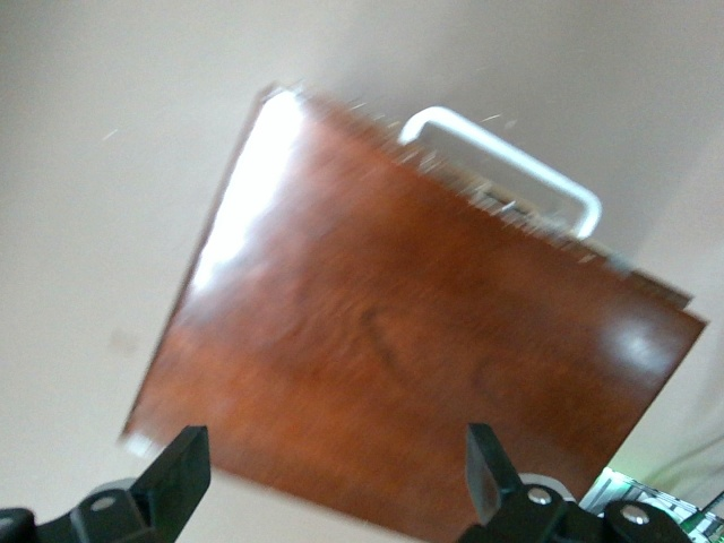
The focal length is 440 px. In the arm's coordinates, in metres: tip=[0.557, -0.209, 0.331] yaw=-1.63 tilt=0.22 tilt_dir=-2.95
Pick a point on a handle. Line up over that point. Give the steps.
Handle: pixel (444, 118)
Spot straight below the gripper: (338, 312)
Error right in the picture ≈ 0.116 m
Error up in the picture ≈ 0.129 m
Picture right, in the arm's axes = (cos(yaw), sin(yaw)) = (cos(-1.63), sin(-1.63)) = (-0.059, -0.998)
Picture up, in the arm's axes = (-sin(yaw), cos(yaw)) = (0.998, -0.059)
Move = error right × picture right + error up × picture up = 0.116 × (-0.059, -0.998) + 0.129 × (0.998, -0.059) = (0.122, -0.123) m
Target = tip + move = (0.557, -0.209) + (0.122, -0.123) = (0.679, -0.332) m
Distance to move = √(0.122² + (-0.123)²) = 0.173 m
Lined up already (within 0.02 m)? 0.173 ≥ 0.02, so no
